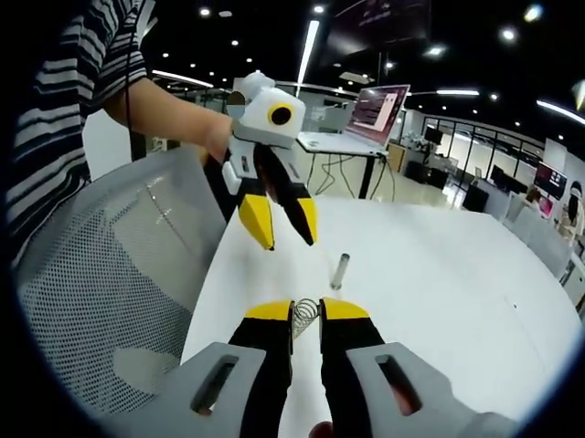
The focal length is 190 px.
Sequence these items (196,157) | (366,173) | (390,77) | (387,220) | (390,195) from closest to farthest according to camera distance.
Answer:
(196,157) → (387,220) → (366,173) → (390,195) → (390,77)

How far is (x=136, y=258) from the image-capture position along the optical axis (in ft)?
0.55

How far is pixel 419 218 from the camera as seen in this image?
0.52 meters

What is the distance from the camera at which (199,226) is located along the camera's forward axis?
12.10 inches

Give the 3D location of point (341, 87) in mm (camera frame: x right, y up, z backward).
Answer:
(1193, 3770, -4602)

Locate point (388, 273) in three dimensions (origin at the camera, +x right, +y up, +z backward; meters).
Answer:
(0.150, -0.096, -0.297)

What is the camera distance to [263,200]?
17.0 cm

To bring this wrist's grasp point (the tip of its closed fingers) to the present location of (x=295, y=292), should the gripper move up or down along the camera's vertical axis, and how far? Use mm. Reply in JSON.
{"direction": "down", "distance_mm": 40}

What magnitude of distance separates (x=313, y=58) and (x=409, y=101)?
3.06 m

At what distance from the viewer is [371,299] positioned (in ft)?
0.80

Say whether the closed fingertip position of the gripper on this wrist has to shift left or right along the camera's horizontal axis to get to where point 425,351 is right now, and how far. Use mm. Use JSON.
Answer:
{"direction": "right", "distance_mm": 153}

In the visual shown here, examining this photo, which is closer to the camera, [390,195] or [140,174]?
[140,174]

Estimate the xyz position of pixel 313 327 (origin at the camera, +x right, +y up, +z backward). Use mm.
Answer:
(16, -130, -203)

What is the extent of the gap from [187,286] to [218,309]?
0.07 m

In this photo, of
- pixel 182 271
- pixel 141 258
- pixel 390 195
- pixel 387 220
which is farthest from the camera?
pixel 390 195

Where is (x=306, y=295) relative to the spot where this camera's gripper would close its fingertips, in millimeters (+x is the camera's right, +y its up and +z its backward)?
(5, -43, -121)

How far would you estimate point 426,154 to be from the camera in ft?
12.99

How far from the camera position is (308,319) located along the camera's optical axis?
0.385 ft

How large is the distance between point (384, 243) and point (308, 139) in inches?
16.89

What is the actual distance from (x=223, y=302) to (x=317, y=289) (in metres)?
0.13

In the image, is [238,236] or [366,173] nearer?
[238,236]

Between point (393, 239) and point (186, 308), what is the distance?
417mm

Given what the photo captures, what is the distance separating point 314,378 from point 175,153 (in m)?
0.37

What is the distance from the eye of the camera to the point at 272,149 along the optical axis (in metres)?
0.22

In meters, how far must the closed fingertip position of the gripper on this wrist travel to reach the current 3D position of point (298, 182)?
0.13

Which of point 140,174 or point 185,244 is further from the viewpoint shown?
point 185,244

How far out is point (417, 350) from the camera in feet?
0.54
